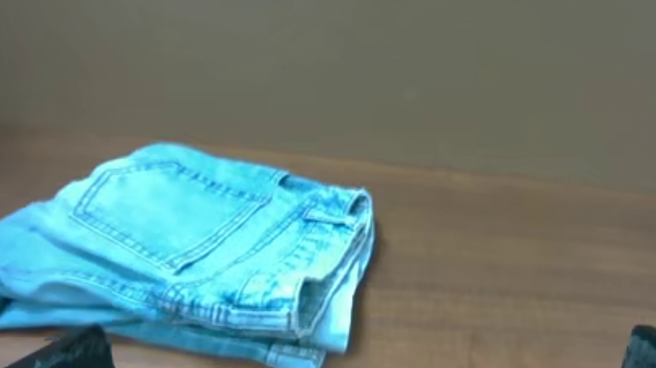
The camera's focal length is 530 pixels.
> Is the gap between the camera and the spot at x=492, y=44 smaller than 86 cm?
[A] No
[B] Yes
[B] Yes
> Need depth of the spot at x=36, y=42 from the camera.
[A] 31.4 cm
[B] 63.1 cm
[B] 63.1 cm
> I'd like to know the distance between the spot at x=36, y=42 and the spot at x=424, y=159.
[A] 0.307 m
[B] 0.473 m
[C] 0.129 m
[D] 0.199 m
[B] 0.473 m
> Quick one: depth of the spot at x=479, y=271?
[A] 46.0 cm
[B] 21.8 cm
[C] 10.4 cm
[A] 46.0 cm
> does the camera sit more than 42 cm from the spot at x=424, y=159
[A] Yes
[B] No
[A] Yes
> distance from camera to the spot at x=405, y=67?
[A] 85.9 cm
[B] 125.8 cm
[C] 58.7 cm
[C] 58.7 cm
